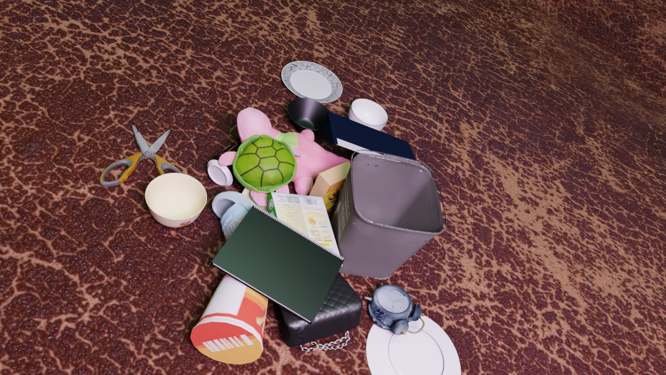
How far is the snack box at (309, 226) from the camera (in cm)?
98.3
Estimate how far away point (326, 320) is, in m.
0.876
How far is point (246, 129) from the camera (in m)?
1.008
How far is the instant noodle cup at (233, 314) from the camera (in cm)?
85.8
